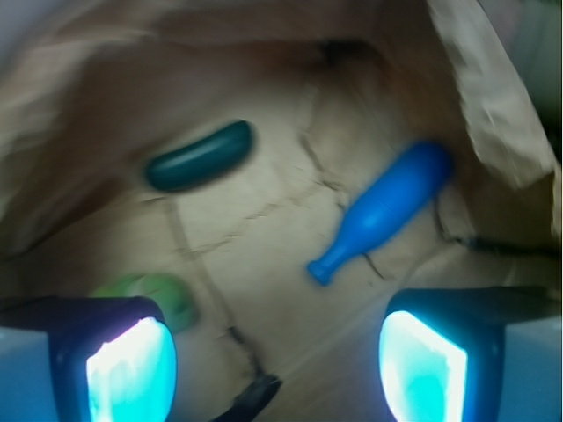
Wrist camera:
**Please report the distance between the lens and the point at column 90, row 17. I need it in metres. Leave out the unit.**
0.114

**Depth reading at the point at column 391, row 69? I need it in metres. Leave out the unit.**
0.171

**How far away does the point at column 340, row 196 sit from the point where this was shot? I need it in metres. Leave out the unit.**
0.191

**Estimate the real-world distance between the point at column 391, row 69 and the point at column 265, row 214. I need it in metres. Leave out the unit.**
0.118

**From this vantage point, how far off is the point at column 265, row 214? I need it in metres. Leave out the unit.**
0.188

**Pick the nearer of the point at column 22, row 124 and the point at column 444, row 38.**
point at column 444, row 38

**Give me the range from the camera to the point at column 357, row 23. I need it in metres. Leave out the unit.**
0.140

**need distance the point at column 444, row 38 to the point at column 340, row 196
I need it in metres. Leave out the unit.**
0.109

